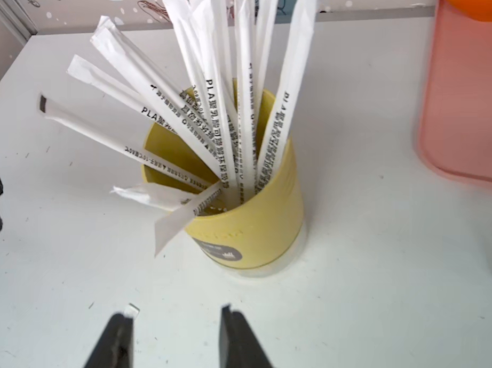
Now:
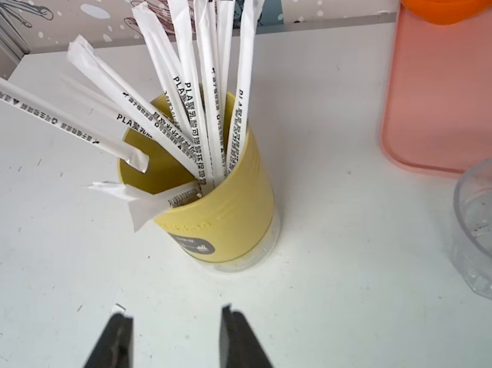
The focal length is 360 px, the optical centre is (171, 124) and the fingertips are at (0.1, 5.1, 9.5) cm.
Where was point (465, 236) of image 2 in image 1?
out of view
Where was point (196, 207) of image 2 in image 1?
[229, 217]
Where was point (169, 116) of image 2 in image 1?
[198, 112]
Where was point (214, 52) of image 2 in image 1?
[252, 46]
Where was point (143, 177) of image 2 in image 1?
[166, 176]
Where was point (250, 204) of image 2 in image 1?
[281, 211]
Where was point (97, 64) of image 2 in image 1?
[125, 52]
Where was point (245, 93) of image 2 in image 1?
[292, 96]
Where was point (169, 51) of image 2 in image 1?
[196, 41]
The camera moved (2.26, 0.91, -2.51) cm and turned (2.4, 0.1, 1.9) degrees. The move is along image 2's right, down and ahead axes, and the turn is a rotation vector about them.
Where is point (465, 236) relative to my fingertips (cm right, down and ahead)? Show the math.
In image 1: out of view, so can't triangulate
Estimated depth ≈ 23.7 cm
Right of the camera ≈ 19.4 cm
Down from the camera ≈ 6.9 cm
From the fingertips = (right, down, depth) - fingertips = (19.4, 6.9, 23.7) - (0.1, 5.1, 9.5) = (19.3, 1.8, 14.2) cm
Between the fingers? no
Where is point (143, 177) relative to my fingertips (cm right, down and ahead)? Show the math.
In image 1: (166, 176)
Lens distortion: small
Without the rotation = (166, 176) rotated by (-2.4, -0.1, -1.9) degrees = (167, 192)
Disparity in x = 167 - 143 = 24 px
Pixels from centre = 167 - 171 = -4 px
Depth = (focal length · move right - pixels from centre · move ahead) / disparity = (360 · 2.26 - (-4) · (-2.51)) / 24 = (813.6 - 10.04) / 24 = 803.56 / 24 = 33.5 cm
Right of the camera ≈ -2.7 cm
Down from the camera ≈ 4.6 cm
From the fingertips = (right, down, depth) - fingertips = (-2.7, 4.6, 33.5) - (0.1, 5.1, 9.5) = (-2.8, -0.5, 24.0) cm
Between the fingers? no
